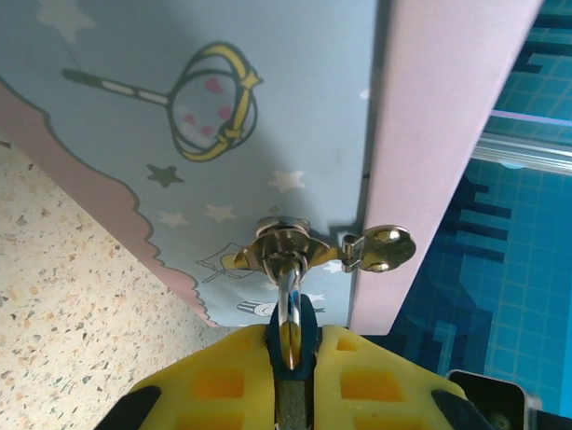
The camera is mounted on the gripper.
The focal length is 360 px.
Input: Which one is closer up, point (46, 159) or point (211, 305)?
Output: point (46, 159)
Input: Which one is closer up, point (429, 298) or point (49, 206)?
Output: point (49, 206)
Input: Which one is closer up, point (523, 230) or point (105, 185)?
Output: point (105, 185)
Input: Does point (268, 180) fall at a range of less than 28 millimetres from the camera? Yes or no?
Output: no
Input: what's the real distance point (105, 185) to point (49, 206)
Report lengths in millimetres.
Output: about 60 millimetres
